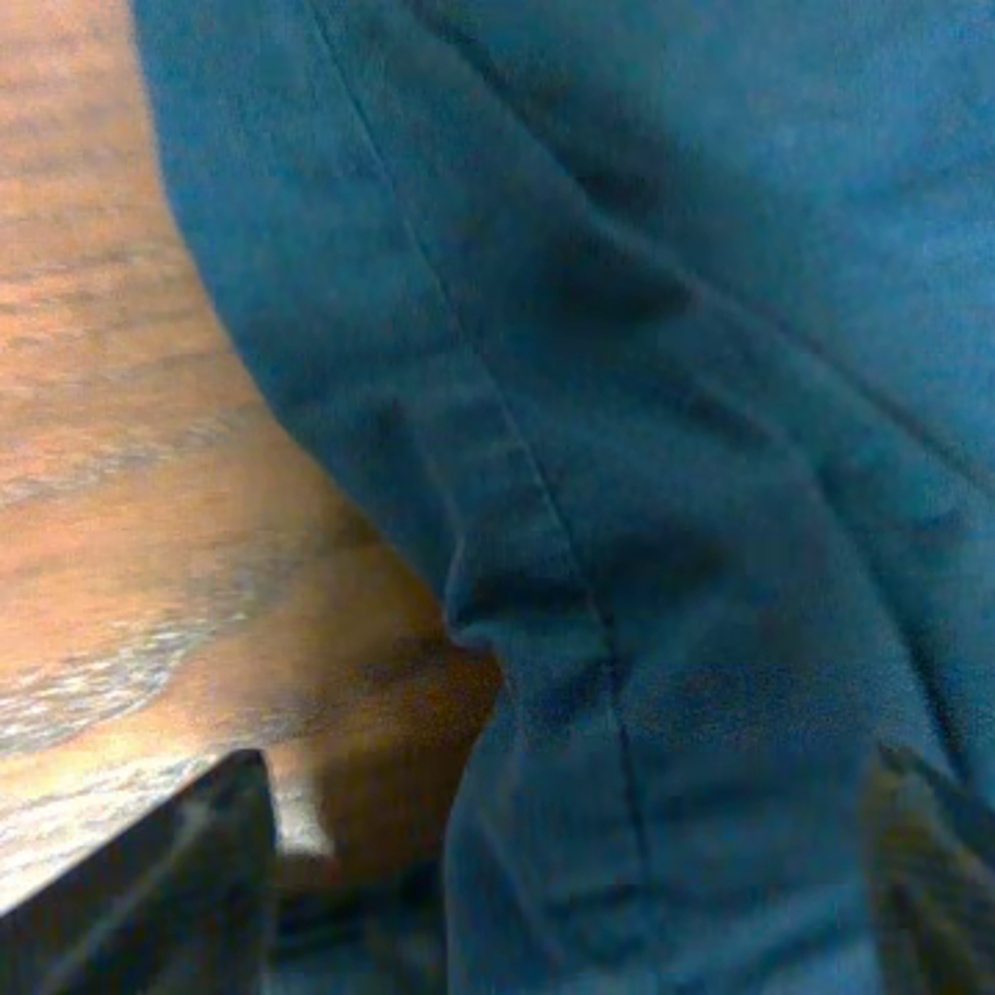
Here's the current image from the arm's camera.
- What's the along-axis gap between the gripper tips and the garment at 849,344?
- The garment at 849,344 is 98 mm ahead.
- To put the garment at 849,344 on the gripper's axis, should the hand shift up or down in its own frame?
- It's up in the gripper's frame.
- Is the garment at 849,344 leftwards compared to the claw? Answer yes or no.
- no
